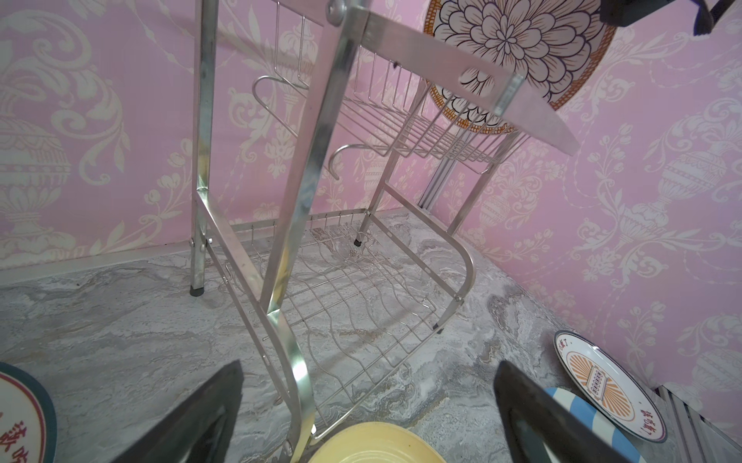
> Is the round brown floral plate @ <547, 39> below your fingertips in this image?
No
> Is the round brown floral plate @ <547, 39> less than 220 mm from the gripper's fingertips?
No
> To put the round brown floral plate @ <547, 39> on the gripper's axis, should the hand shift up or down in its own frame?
Up
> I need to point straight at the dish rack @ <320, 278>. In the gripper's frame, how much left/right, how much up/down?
Left by 82 mm, then down by 191 mm
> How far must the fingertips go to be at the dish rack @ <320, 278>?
Around 369 mm
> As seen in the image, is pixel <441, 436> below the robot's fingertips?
Yes
